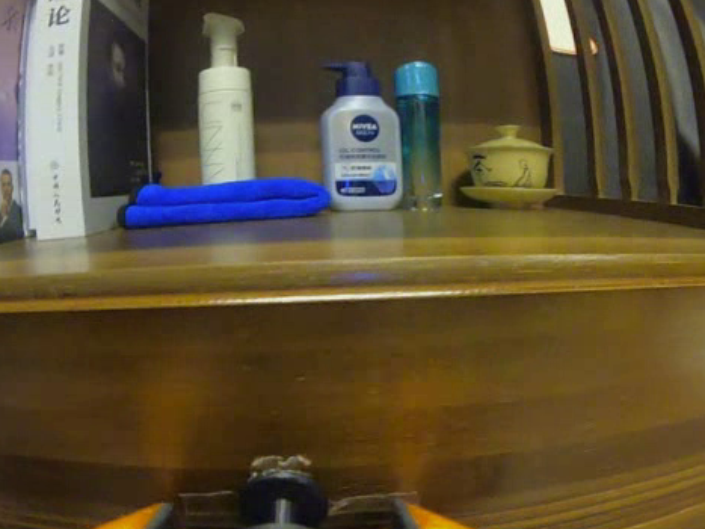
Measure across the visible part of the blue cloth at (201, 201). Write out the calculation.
True size ≈ 13.5 cm
Edges: (126, 207), (328, 193)
Size in pixels = √((328 − 126)² + (207 − 193)²) = 202 px
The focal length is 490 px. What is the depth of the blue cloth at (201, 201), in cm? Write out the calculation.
Distance from the camera = focal length × true size / size in pixels = 490 × 13.5 / 202 = 32.7 cm
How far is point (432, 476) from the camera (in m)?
0.147
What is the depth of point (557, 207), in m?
0.417
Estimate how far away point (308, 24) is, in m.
0.416
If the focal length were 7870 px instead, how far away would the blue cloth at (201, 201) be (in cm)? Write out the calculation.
Distance from the camera = focal length × true size / size in pixels = 7870 × 13.5 / 202 = 526.0 cm
